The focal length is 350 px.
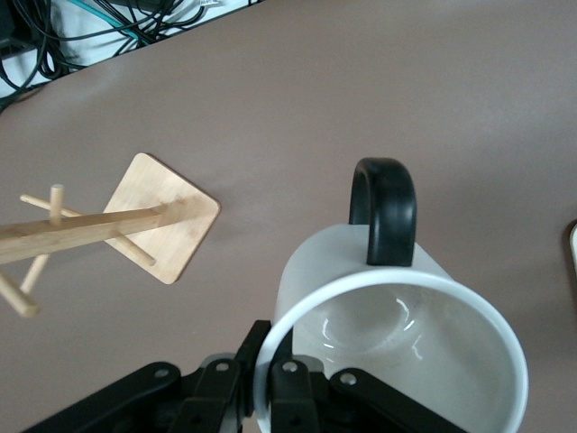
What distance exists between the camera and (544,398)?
526 millimetres

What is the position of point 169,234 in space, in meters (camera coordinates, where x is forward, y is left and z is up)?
(0.561, 0.197, -0.022)

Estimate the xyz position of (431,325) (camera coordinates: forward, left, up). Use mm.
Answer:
(183, -74, -55)

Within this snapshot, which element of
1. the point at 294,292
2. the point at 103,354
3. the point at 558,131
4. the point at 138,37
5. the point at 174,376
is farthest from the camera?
the point at 103,354

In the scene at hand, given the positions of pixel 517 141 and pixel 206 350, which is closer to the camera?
pixel 517 141

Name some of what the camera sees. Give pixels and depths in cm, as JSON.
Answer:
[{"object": "cup", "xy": [397, 298], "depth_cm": 19.7}]

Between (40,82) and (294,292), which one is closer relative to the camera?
(294,292)

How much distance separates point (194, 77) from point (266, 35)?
0.419 ft

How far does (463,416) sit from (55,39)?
70.3cm

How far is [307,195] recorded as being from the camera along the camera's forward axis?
1.767 ft

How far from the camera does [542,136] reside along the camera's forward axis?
49.3cm

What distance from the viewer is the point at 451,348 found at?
164mm

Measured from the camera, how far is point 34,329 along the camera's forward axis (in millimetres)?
615

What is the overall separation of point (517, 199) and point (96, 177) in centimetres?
65.7

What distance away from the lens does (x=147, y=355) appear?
1.949 ft

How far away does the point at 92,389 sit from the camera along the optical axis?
61.2 centimetres

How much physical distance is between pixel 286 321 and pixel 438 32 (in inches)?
20.75

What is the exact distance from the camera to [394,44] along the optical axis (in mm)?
505
